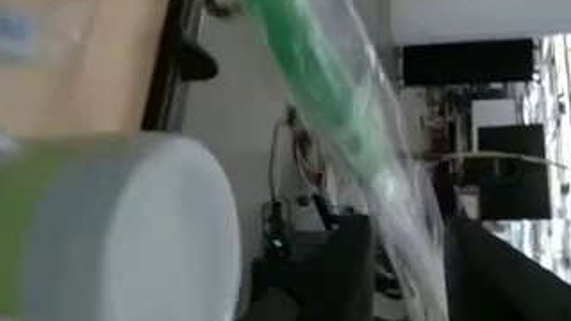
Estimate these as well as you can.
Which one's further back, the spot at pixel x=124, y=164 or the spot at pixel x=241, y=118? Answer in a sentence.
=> Looking at the spot at pixel x=124, y=164 and the spot at pixel x=241, y=118, the one further back is the spot at pixel x=241, y=118.
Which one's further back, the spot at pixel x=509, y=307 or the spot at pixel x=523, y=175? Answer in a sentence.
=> Looking at the spot at pixel x=509, y=307 and the spot at pixel x=523, y=175, the one further back is the spot at pixel x=523, y=175.
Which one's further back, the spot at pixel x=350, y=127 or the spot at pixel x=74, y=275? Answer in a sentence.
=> Looking at the spot at pixel x=350, y=127 and the spot at pixel x=74, y=275, the one further back is the spot at pixel x=74, y=275.
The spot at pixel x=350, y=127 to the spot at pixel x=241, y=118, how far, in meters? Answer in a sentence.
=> A string stretched from the spot at pixel x=350, y=127 to the spot at pixel x=241, y=118 would measure 2.91 m.
